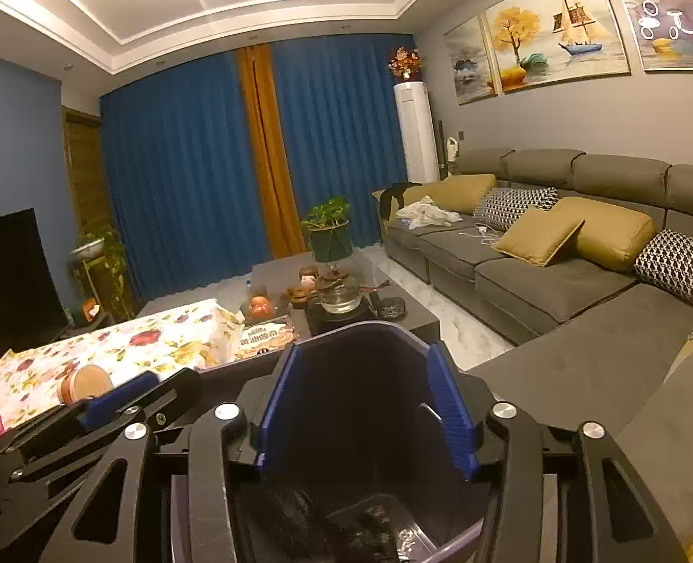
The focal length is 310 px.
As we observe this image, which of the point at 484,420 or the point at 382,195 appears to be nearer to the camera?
the point at 484,420

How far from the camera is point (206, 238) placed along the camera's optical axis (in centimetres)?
300.1

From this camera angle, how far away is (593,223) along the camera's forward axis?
1.123 meters

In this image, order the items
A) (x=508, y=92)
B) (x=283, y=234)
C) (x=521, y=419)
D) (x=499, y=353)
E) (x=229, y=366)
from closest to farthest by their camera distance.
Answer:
1. (x=521, y=419)
2. (x=229, y=366)
3. (x=499, y=353)
4. (x=508, y=92)
5. (x=283, y=234)

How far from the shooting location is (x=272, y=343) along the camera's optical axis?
3.094ft

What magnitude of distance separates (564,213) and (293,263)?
1574mm

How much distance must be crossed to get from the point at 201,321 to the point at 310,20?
3.054 m

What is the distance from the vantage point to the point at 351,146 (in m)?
3.080

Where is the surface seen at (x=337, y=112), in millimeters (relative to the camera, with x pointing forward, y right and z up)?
(2938, -116, 1752)

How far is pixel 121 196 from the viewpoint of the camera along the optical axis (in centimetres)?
261.4

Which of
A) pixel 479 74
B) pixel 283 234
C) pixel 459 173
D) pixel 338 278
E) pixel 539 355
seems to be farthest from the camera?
pixel 283 234

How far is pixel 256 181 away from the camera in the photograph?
9.758ft

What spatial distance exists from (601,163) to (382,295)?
143.4cm

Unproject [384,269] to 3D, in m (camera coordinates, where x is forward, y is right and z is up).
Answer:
(2.644, 0.319, 0.103)

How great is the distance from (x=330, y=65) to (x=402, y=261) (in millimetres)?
2218

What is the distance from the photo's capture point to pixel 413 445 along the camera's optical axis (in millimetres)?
299

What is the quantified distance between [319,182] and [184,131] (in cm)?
153.3

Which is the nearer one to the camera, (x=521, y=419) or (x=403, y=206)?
(x=521, y=419)

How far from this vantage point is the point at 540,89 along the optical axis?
5.208 feet

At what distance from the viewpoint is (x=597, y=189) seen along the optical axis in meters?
1.266

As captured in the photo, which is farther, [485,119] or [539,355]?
[485,119]

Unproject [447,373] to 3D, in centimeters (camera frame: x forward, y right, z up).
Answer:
(9.5, 3.2, -3.0)

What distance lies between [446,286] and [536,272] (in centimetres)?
68.4
